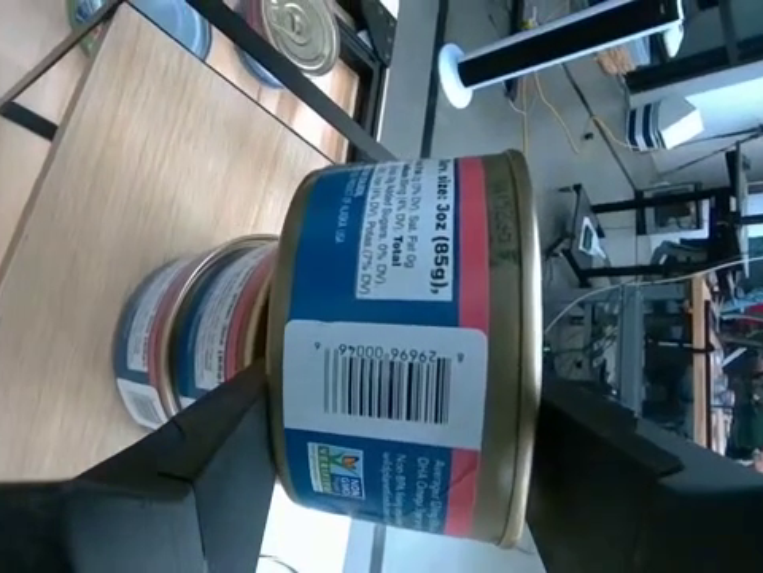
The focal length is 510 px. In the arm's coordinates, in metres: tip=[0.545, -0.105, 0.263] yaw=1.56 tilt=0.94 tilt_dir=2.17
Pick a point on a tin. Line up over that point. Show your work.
Tin: at (393, 344)
Going straight down, the gripper lands at: (129, 362)
Error right in the image ≈ -0.024 m (measured in the arm's xy plane; from this camera angle, the point appears right of the landing spot)
Error up in the image ≈ 0.006 m
Image right, in the arm's axes = (cos(yaw), sin(yaw)) = (cos(1.56), sin(1.56)) = (0.011, 1.000)
Image up, in the arm's axes = (-sin(yaw), cos(yaw)) = (-1.000, 0.011)
Move = error right * image right + error up * image up = -0.024 * (0.011, 1.000) + 0.006 * (-1.000, 0.011) = (-0.006, -0.024) m
Goal = tip + move = (0.545, -0.105) + (-0.006, -0.024) = (0.539, -0.129) m
Distance to move = sqrt((-0.006)^2 + (-0.024)^2) = 0.025 m
Lined up already (within 0.02 m)? 0.025 >= 0.02, so no
